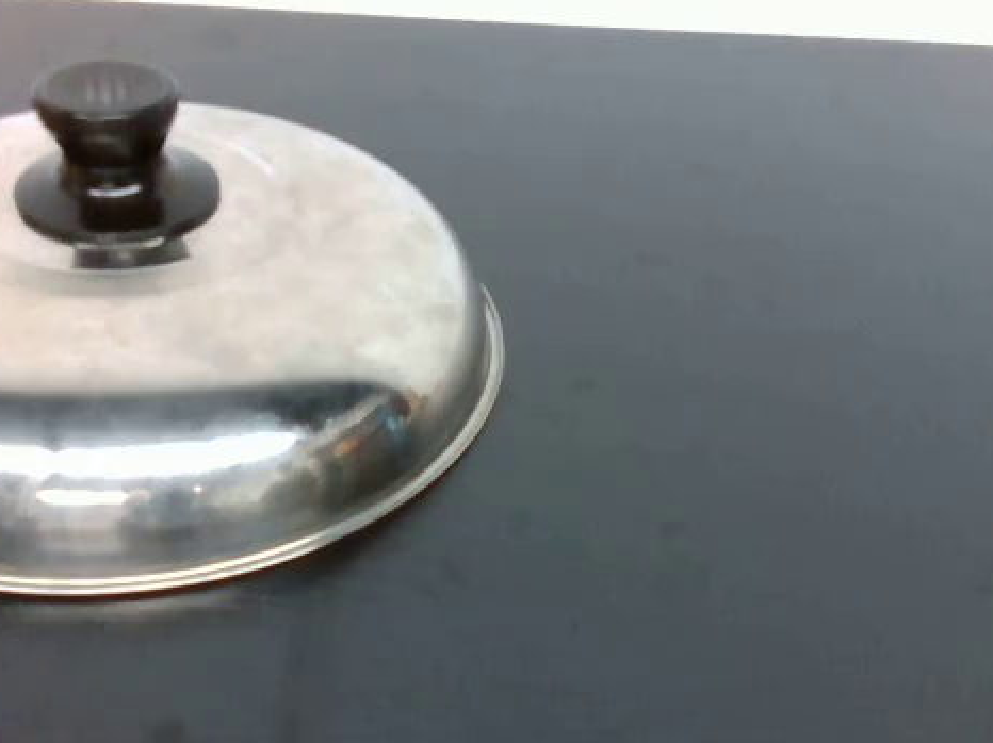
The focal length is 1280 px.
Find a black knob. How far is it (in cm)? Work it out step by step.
Pixel: (114, 188)
Edge pixels: (117, 62), (117, 245)
Size in the image = 245 − 62 = 183 px
True size ≈ 4.6 cm
Distance from the camera = focal length × true size / size in the image = 1280 × 4.6 / 183 = 32.2 cm
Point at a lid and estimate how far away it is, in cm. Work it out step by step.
Pixel: (141, 365)
Edge pixels: (167, 77), (167, 586)
Size in the image = 586 − 77 = 509 px
True size ≈ 12.2 cm
Distance from the camera = focal length × true size / size in the image = 1280 × 12.2 / 509 = 30.7 cm
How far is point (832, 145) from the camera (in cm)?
46.4
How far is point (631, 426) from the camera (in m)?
0.335
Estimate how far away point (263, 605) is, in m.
0.280
